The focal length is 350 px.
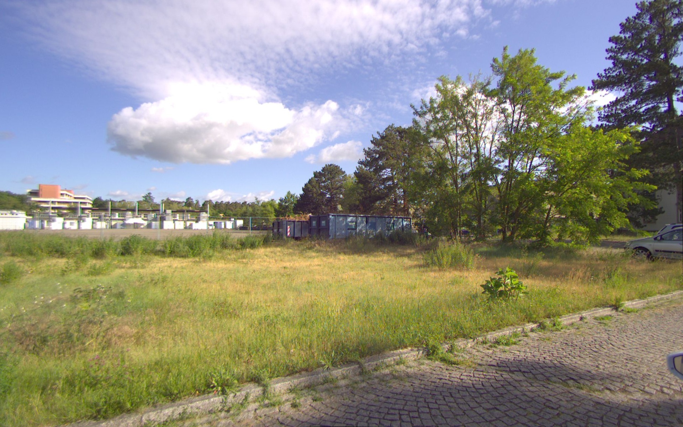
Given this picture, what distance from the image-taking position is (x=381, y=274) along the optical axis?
31.1ft

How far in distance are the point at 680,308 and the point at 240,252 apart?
13.3m

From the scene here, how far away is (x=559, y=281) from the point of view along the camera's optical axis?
860cm

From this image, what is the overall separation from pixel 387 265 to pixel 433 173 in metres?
8.74

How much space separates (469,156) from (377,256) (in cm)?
979

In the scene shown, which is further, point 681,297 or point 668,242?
point 668,242

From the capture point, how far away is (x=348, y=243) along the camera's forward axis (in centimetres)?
1818

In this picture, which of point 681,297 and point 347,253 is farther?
point 347,253

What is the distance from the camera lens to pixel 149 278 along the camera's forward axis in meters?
7.85

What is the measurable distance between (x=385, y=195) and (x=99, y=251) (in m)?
45.5

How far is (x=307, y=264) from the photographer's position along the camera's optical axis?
1181cm

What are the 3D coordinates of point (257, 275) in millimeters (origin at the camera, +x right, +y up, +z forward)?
(-2298, -1511, 9320)

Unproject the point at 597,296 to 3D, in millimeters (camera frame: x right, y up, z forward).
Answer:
(5098, -1551, 7036)

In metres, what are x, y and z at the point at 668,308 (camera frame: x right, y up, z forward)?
(6.18, -1.69, 6.67)

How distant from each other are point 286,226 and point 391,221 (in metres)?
8.41

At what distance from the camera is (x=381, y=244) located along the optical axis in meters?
17.6

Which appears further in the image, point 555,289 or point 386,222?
point 386,222

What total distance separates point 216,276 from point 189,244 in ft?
16.6

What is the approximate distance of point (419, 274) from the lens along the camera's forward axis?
390 inches

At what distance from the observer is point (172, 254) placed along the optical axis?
13.6 meters

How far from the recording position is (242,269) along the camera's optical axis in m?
10.2

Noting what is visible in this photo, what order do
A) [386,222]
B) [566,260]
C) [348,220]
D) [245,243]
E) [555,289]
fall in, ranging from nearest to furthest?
[555,289], [566,260], [245,243], [348,220], [386,222]

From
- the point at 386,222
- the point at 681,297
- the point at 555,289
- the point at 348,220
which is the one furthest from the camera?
the point at 386,222
